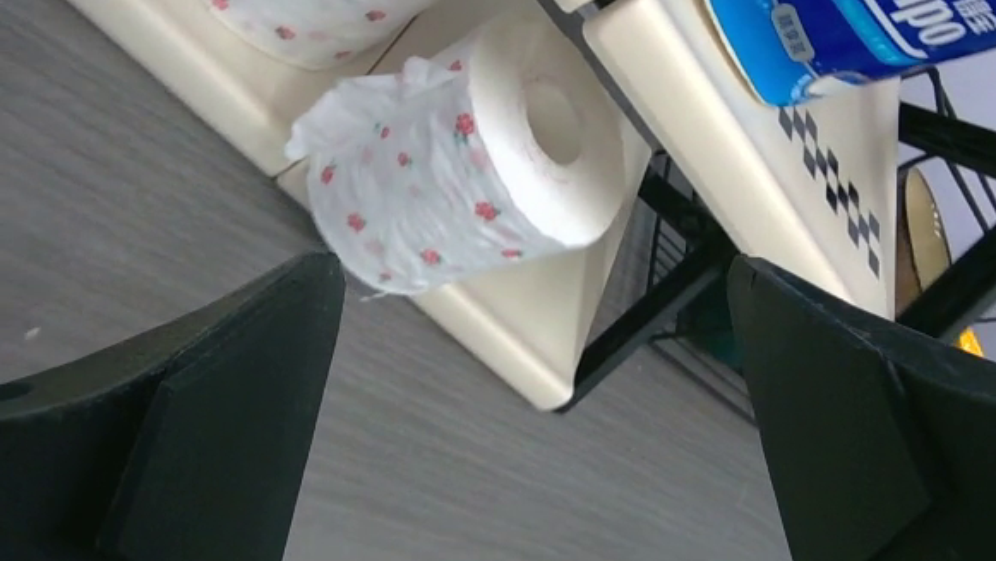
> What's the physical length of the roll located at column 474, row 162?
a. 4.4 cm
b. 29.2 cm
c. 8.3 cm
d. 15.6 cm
d
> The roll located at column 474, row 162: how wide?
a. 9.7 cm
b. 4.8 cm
a
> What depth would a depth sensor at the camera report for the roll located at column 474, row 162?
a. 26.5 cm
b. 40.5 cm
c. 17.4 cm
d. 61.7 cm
a
